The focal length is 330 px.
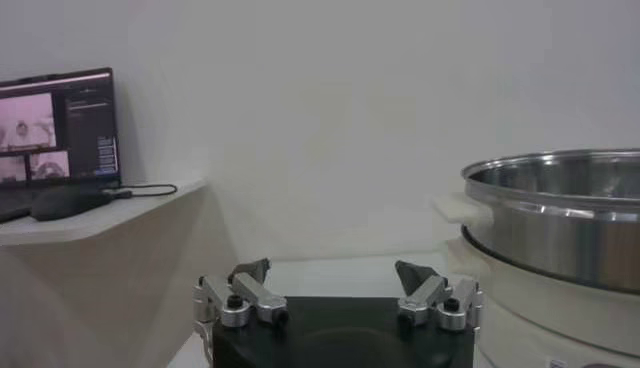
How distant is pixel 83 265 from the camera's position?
808 mm

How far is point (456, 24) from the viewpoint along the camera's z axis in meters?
0.619

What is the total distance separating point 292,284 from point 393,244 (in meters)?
0.233

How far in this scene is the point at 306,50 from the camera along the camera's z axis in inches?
25.96

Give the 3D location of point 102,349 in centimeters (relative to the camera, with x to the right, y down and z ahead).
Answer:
(-58.1, 43.5, 86.3)

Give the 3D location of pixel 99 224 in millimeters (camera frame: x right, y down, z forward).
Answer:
(-291, 51, 428)

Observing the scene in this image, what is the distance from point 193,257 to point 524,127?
0.763m

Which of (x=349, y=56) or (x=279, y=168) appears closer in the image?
(x=349, y=56)

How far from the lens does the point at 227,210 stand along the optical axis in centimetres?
73.9

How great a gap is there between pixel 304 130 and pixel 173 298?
522 millimetres

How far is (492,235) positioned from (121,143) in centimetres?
75.6

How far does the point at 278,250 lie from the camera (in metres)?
0.745

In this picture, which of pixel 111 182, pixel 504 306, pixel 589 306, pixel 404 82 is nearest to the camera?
pixel 589 306

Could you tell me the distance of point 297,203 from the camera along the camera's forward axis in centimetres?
71.8

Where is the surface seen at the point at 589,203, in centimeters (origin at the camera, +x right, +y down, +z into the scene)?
(21.4, 1.4, 26.0)

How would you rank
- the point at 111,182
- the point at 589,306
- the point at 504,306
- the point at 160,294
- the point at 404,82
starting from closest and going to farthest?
the point at 589,306 < the point at 504,306 < the point at 404,82 < the point at 111,182 < the point at 160,294

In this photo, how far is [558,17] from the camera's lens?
1.949ft

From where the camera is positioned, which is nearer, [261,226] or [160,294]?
[261,226]

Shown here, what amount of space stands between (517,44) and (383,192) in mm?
375

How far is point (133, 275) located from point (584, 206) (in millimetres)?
883

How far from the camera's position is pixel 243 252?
75.5cm

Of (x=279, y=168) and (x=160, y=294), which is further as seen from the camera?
(x=160, y=294)

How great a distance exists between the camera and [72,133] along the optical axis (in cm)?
69.6
